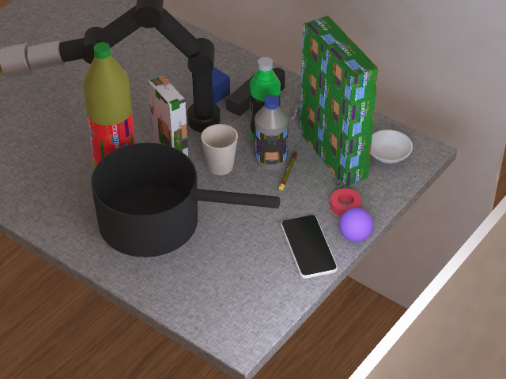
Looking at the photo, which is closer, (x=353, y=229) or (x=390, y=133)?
(x=353, y=229)

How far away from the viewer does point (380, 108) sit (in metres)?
2.86

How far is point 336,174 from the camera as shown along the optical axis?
2.40m

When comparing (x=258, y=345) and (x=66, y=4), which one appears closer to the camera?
(x=258, y=345)

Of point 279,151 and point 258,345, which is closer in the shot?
point 258,345

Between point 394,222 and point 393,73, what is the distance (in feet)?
1.78

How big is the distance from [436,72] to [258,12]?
1.669ft

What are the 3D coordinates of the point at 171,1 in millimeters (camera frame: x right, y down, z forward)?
(-216, -495, 3121)

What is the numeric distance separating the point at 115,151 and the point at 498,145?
0.92 m

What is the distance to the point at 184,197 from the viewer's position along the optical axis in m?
2.35

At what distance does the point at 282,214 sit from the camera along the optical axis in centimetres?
232.7

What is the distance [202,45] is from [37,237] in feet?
1.65

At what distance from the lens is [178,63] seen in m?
2.66

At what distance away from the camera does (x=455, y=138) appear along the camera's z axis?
276.0 cm

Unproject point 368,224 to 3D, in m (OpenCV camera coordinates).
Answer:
(0.219, 0.066, 2.236)

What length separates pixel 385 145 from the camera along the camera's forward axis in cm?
246.1

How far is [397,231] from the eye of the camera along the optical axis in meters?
3.09
